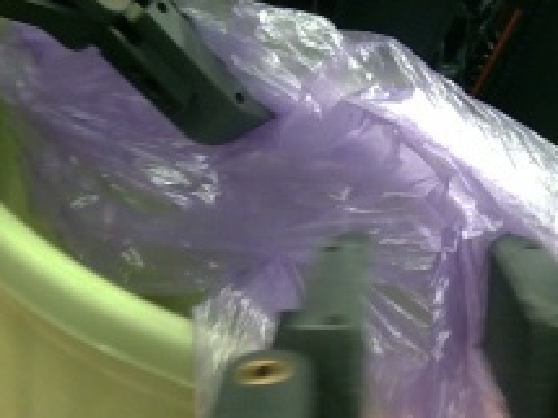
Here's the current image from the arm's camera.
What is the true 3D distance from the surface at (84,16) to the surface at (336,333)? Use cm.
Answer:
Straight line: 9.8 centimeters.
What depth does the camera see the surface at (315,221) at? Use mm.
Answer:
About 136 millimeters.
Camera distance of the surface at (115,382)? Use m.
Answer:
Roughly 0.122 meters from the viewpoint.
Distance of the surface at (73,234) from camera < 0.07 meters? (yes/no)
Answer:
No.
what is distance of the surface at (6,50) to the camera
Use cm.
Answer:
About 17.0 centimeters.
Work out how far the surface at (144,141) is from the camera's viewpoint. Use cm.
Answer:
The surface at (144,141) sits about 16.0 centimeters away.
